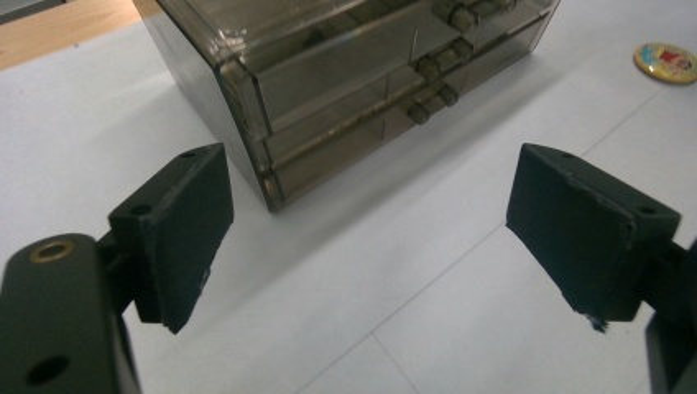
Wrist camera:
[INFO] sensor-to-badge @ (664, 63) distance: 10 inches
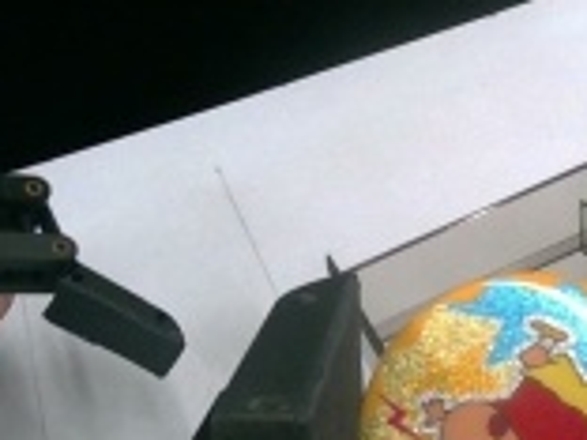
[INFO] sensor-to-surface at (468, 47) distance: 17 inches
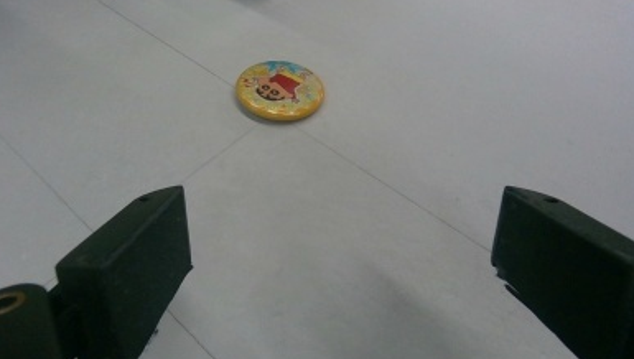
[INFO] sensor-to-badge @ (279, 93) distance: 7 inches
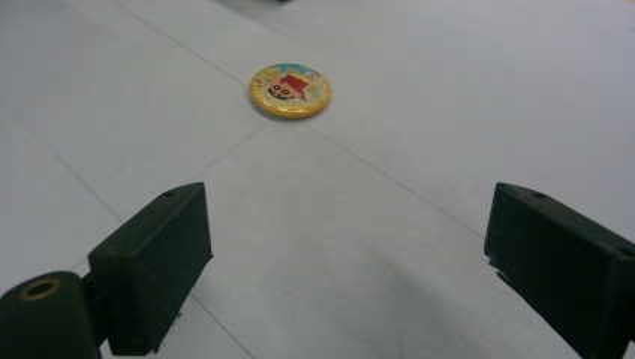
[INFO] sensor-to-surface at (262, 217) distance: 5 inches
